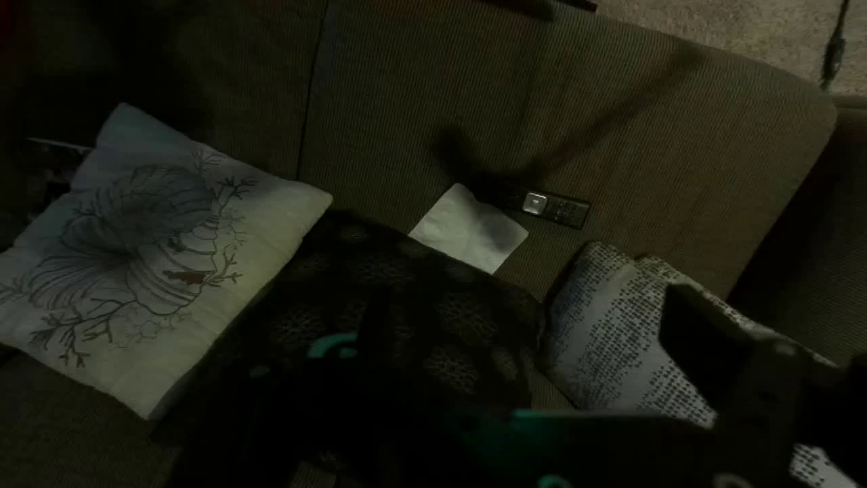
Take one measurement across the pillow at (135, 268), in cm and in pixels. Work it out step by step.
Actual span ≈ 39.9 cm
Edge pixels: (56, 369), (225, 155)
Apparent span = √((225 − 56)² + (369 − 155)²) = 273 px
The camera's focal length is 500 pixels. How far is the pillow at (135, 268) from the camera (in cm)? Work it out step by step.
Depth = focal length × actual span / apparent span = 500 × 39.9 / 273 = 73.1 cm
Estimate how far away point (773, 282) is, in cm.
84.3
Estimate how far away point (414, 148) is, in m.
0.84
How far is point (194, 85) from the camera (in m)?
0.85
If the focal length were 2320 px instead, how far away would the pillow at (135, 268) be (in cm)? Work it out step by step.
Depth = focal length × actual span / apparent span = 2320 × 39.9 / 273 = 339.1 cm
